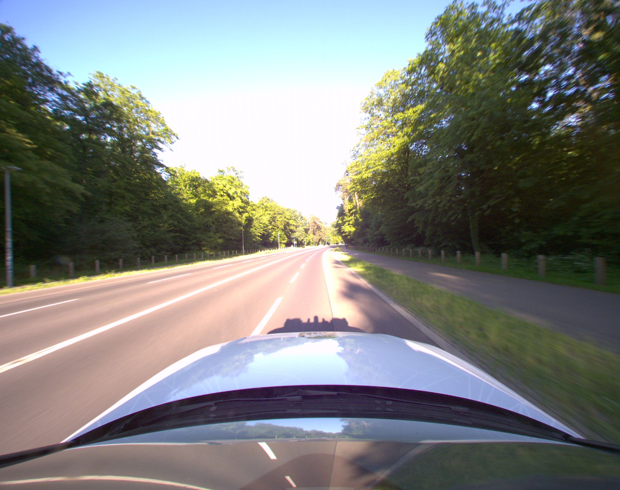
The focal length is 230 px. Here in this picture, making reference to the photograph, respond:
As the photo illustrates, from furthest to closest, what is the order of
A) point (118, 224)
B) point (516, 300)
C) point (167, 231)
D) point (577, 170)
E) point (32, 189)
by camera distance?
point (167, 231) → point (118, 224) → point (32, 189) → point (577, 170) → point (516, 300)

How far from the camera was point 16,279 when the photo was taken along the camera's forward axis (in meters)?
12.2

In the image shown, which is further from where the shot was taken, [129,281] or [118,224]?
[118,224]

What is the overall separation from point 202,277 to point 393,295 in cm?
905

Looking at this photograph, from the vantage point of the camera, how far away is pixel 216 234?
3863 cm

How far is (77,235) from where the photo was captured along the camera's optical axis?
55.9 feet

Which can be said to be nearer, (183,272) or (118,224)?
(183,272)

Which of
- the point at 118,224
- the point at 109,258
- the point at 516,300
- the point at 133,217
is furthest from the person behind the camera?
the point at 133,217

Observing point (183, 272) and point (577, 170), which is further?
point (183, 272)

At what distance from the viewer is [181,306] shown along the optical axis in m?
6.01

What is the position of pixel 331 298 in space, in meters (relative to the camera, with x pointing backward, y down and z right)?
(-6.61, 1.55, 0.48)

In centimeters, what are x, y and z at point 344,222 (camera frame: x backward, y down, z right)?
(-7236, -660, 946)

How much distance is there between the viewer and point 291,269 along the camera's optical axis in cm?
1470

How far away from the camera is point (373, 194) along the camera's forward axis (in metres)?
22.2

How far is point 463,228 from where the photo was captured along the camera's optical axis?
54.3 ft

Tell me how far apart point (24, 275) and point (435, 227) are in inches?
988

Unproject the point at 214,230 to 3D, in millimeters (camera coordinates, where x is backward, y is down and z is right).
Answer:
(-37577, -2056, -16232)

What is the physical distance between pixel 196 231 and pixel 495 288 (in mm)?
33050

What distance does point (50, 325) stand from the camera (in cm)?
464

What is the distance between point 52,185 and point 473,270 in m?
22.5

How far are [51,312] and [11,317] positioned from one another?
0.61 meters

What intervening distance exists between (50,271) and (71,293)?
880cm

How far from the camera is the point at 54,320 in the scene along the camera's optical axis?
504 cm
